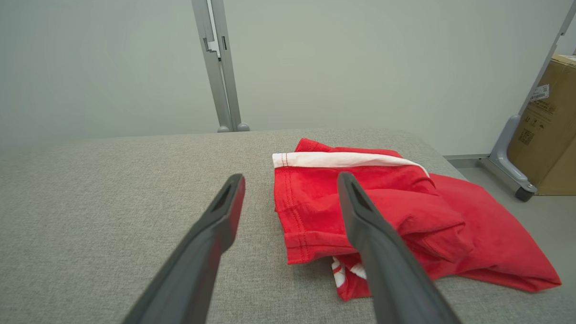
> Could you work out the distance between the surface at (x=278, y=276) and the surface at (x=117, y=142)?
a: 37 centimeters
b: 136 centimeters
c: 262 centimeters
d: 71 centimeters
a: 37 centimeters
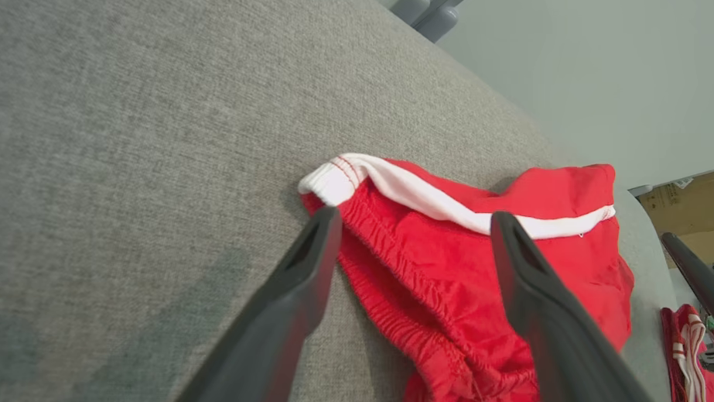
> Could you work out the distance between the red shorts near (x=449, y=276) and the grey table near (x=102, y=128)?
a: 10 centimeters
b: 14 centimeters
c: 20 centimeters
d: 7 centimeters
b: 14 centimeters
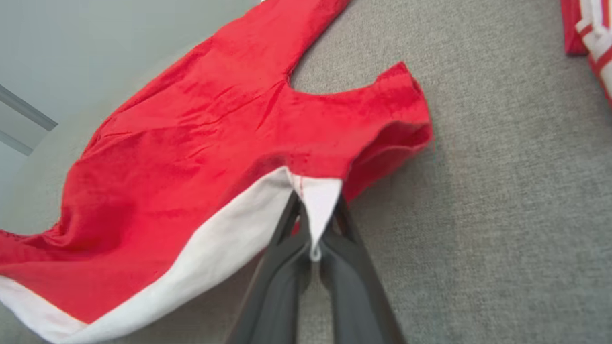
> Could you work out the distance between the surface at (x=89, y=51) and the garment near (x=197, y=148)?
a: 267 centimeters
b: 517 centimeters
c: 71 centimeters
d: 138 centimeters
c: 71 centimeters
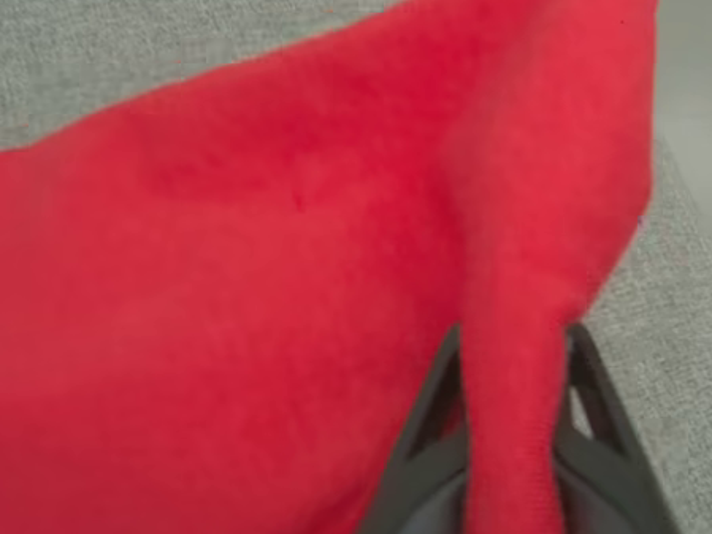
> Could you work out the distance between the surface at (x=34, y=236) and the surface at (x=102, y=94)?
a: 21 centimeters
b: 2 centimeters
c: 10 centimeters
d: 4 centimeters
d: 4 centimeters
